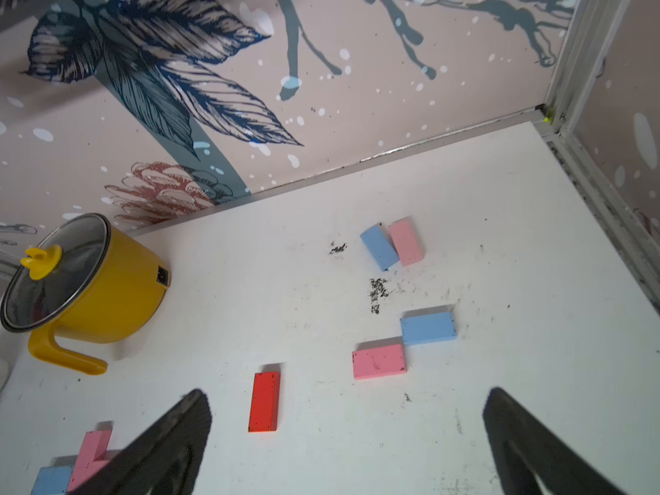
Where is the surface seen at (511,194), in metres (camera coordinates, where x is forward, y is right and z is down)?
(0.375, 0.256, -0.069)

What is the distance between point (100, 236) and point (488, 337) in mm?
532

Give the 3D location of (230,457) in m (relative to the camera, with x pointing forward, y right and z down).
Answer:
(0.341, -0.118, 0.233)

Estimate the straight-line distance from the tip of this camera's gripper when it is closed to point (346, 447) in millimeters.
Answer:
261

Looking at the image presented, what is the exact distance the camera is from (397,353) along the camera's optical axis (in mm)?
319

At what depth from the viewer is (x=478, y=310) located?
1.061 feet

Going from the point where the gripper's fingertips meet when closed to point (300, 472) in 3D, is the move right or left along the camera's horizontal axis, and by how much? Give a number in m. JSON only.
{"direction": "left", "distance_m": 0.038}

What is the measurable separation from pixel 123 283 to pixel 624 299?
0.635 m

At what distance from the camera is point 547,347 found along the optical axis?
284 millimetres

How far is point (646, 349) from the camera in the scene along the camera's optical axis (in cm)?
25.5

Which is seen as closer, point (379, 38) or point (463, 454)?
point (463, 454)

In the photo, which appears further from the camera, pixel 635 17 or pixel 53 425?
pixel 53 425

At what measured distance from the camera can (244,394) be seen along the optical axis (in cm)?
37.1

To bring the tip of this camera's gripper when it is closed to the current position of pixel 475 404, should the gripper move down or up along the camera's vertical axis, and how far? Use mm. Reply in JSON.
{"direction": "down", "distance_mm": 104}

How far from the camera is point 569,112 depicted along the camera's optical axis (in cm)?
42.0

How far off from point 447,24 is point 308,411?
1.623 ft

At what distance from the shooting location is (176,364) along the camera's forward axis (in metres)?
0.427

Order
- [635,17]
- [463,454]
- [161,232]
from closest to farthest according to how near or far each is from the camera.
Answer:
[463,454], [635,17], [161,232]

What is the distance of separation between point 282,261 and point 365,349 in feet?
0.614

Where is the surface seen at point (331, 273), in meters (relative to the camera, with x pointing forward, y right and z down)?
(0.413, 0.004, 0.036)

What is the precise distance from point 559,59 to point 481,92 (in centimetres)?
10.8

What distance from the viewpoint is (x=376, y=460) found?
0.956ft

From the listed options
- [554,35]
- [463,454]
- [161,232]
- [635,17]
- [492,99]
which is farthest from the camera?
[161,232]

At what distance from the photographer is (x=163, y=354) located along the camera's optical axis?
1.454 ft

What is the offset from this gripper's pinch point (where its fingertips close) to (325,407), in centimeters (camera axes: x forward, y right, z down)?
(23.6, -1.1, 12.7)

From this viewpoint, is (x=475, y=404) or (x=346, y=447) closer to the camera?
(x=475, y=404)

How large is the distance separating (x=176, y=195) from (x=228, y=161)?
0.145m
